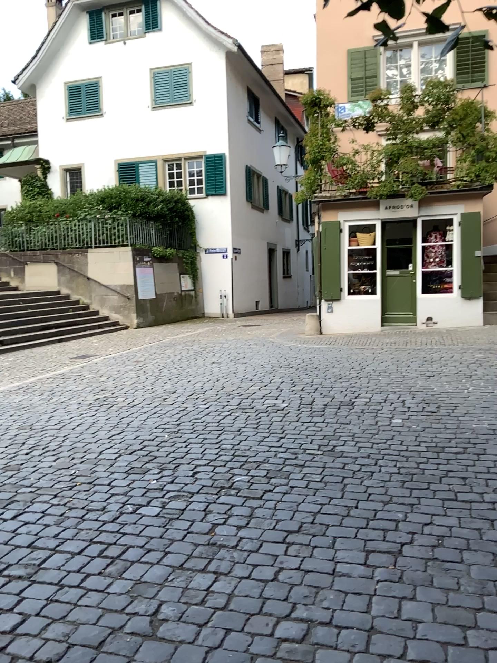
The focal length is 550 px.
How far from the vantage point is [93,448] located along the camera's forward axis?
470 centimetres

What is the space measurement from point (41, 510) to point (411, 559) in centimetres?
230

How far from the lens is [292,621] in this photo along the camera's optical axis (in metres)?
2.31

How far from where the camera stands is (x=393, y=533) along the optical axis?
3.00m

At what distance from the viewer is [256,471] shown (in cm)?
402

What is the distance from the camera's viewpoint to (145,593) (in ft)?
8.44

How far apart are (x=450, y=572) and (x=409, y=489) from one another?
3.16 feet

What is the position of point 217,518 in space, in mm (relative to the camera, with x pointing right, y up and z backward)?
(-193, -1134, -3309)

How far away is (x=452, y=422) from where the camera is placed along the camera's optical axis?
4910mm

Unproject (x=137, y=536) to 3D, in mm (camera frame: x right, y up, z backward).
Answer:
(-640, -1176, -3131)

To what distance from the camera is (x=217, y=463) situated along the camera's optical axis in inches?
166

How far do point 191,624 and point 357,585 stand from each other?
2.55 feet

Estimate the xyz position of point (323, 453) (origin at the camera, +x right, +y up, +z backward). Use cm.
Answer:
(58, -97, -433)

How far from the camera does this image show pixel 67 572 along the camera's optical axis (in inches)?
110

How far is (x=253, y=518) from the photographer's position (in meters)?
3.29
